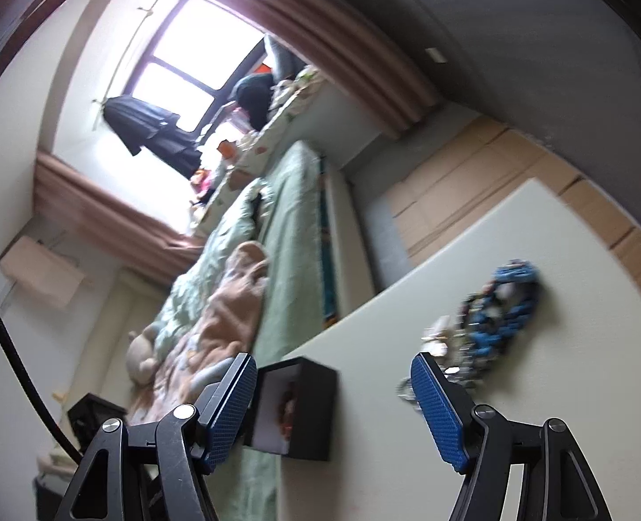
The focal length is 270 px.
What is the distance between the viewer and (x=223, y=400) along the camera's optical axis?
8.0 cm

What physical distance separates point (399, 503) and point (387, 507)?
0.045 feet

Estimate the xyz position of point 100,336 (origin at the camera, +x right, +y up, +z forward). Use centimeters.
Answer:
(-190.2, -58.3, 170.2)

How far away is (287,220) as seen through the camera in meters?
0.812

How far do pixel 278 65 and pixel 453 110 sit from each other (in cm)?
112.5

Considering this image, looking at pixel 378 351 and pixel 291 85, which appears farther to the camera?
pixel 291 85

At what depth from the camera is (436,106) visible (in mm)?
1374

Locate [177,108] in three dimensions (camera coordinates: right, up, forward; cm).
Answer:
(-141.7, 154.4, 212.4)

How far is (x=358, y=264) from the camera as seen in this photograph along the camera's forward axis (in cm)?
90.2

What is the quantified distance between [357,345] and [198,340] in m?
0.438

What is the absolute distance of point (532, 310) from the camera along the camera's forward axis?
16.4 cm

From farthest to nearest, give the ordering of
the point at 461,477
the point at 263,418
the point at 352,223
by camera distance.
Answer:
the point at 352,223, the point at 263,418, the point at 461,477

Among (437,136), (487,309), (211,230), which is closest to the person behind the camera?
(487,309)

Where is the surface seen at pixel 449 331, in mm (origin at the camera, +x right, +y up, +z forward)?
(117, -63, 223)

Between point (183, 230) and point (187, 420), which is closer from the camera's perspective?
point (187, 420)

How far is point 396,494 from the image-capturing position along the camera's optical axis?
6.42 inches

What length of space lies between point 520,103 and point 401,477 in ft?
3.370

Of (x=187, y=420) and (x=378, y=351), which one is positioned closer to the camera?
(x=187, y=420)

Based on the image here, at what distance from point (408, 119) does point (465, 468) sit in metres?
1.642

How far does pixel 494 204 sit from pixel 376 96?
35.58 inches

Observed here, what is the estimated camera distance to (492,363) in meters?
0.173

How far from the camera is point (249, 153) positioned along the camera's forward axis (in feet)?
5.338

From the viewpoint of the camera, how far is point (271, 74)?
178.7 centimetres
